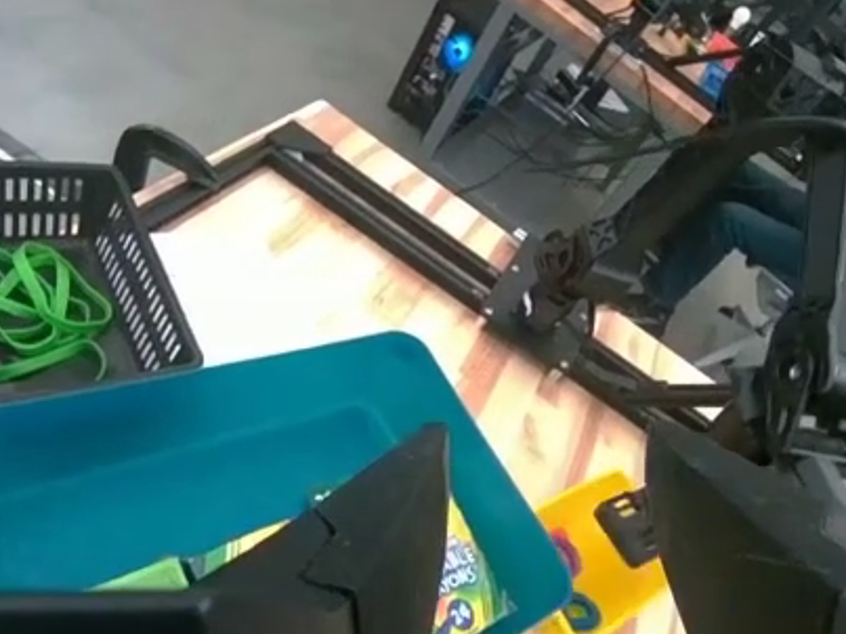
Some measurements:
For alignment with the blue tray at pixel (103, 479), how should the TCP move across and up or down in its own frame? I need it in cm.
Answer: Shift 20.7 centimetres left and 13.2 centimetres down.
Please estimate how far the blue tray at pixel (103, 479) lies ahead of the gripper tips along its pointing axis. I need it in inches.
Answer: 7.8 inches forward.
